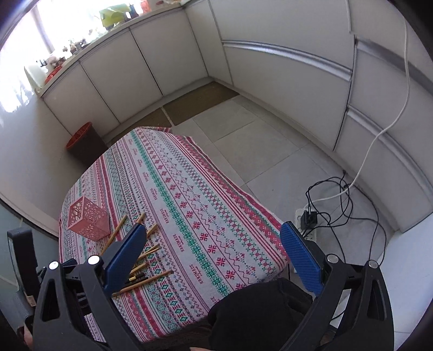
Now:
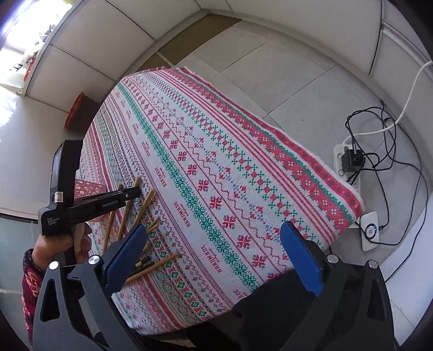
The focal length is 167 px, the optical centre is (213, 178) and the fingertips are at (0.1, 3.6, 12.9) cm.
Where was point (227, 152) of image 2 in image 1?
[215, 206]
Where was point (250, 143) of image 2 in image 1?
[230, 202]
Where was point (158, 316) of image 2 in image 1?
[141, 325]
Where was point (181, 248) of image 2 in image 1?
[174, 266]
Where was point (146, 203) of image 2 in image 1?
[148, 233]
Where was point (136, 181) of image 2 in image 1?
[142, 216]
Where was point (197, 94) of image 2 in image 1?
[198, 163]
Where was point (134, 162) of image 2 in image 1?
[141, 201]
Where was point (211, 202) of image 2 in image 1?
[201, 236]
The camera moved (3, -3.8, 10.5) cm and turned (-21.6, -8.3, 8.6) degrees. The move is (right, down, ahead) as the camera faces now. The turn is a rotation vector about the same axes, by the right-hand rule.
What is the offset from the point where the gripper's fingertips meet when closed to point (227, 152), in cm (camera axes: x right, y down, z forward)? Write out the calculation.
Match in image 1: (215, 206)
Lens distortion: small
Without the rotation = (215, 206) rotated by (21.6, 8.3, -8.6) degrees = (239, 140)
Shift in x = 239 - 227 = 12 px
Pixels from centre = 239 - 213 = 26 px
Depth = (focal length × move right - pixels from centre × move ahead) / shift = (167 × 3 - 26 × 10.5) / 12 = (501 - 273) / 12 = 228 / 12 = 19.0 cm
Right of the camera = (x - centre x) × depth / focal length = (227 - 213) × 19.0 / 167 = 1.6 cm
Down from the camera = (y - centre y) × depth / focal length = (152 - 178) × 19.0 / 167 = -3.0 cm
Offset = (right, down, depth) - fingertips = (1.6, -3.0, 19.0) - (0.1, 3.6, 12.9) = (1.5, -6.6, 6.1) cm
Between the fingers? no
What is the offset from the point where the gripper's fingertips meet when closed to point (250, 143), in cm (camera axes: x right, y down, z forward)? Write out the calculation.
Match in image 1: (230, 202)
Lens distortion: too large to triangulate
Depth ≈ 18.6 cm
Right of the camera ≈ 4.2 cm
Down from the camera ≈ -4.1 cm
Offset = (right, down, depth) - fingertips = (4.2, -4.1, 18.6) - (0.1, 3.6, 12.9) = (4.1, -7.7, 5.7) cm
Between the fingers? no
